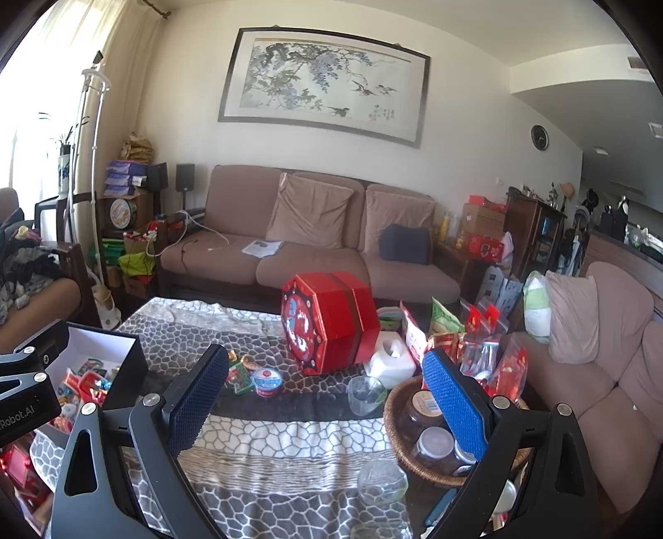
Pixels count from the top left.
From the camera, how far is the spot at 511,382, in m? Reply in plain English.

In this image, the depth of the spot at 511,382 is roughly 0.538 m.

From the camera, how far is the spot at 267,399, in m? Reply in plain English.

In this image, the depth of the spot at 267,399 is roughly 0.564 m.

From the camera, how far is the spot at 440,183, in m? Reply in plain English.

In this image, the depth of the spot at 440,183 is roughly 2.030 m.

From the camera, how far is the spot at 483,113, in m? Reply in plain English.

In this image, the depth of the spot at 483,113 is roughly 1.781 m.

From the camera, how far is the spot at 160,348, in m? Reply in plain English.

In this image, the depth of the spot at 160,348 is roughly 0.629 m.

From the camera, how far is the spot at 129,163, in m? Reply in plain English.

In this image, the depth of the spot at 129,163 is roughly 1.456 m.

